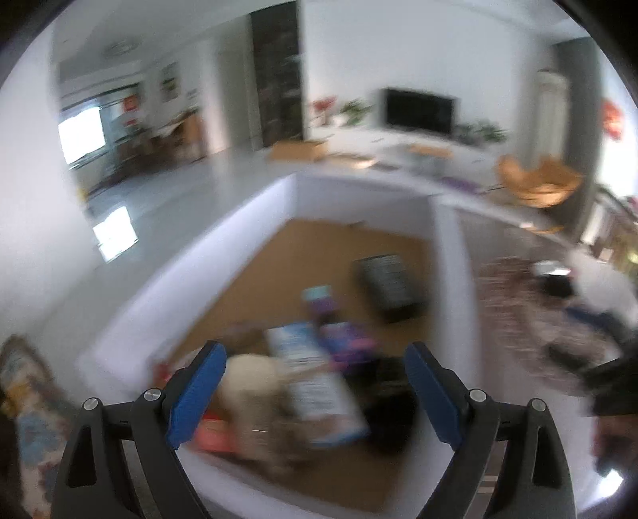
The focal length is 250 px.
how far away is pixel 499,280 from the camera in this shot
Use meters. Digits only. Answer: 0.351
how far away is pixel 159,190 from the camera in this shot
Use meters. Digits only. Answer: 2.627
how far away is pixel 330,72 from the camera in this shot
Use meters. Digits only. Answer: 2.329
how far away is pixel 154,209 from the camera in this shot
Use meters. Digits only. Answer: 2.120
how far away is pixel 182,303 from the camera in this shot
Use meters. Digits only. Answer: 0.268
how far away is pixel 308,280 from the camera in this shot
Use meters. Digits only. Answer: 0.367
